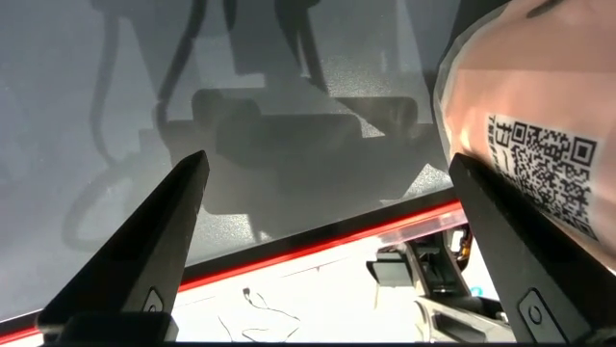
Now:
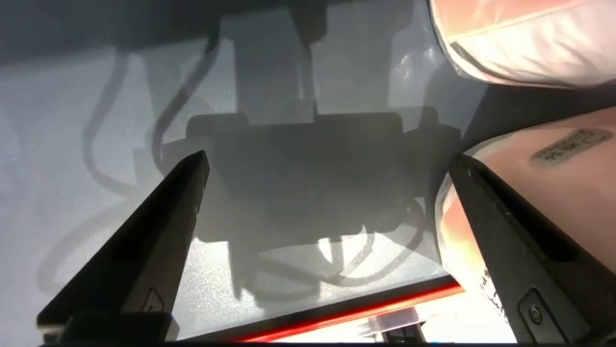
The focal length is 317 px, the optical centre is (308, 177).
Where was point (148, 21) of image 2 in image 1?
out of view
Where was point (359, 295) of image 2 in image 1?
[376, 209]
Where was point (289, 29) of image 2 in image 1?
out of view
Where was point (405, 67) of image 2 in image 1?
out of view
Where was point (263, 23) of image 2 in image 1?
out of view
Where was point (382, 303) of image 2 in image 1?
[401, 216]
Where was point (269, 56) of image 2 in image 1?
out of view
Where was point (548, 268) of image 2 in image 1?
on the gripper
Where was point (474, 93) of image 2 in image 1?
out of view
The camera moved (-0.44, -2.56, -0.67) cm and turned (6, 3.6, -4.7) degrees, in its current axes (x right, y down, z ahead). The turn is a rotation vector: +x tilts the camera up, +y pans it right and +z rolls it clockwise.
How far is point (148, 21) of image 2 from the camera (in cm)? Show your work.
In image 1: out of view, so can't triangulate
Estimated depth ≈ 12.1 cm
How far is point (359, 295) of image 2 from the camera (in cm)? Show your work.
In image 1: (376, 209)
Lens distortion: small
Corrected for the turn = (376, 209) rotated by (-6, -3.6, 4.7) degrees = (352, 247)
Disparity in y = 247 − 295 = -48 px
Pixels from centre = 247 − 177 = 70 px
Depth = (focal length × move down − pixels from centre × move ahead) ÷ disparity = (317 × (-2.56) − 70 × (-0.67)) ÷ (-48) = (-811.52 − (-46.9)) ÷ (-48) = -764.62 ÷ (-48) = 15.9 cm
